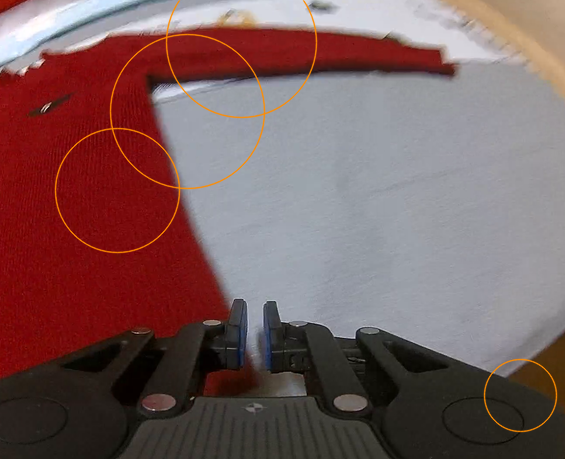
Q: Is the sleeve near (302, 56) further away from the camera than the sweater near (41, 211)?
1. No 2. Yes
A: 2
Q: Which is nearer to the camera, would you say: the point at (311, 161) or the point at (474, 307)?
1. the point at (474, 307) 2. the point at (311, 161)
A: 1
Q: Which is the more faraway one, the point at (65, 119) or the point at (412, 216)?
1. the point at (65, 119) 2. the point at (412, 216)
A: 1
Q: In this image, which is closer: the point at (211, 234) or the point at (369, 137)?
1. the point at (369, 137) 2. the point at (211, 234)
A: 2
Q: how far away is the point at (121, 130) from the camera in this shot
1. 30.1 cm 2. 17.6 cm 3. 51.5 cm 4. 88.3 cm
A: 1
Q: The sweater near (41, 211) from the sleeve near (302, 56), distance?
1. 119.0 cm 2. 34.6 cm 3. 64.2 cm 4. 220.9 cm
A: 2
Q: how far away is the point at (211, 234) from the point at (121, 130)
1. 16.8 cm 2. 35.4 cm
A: 1
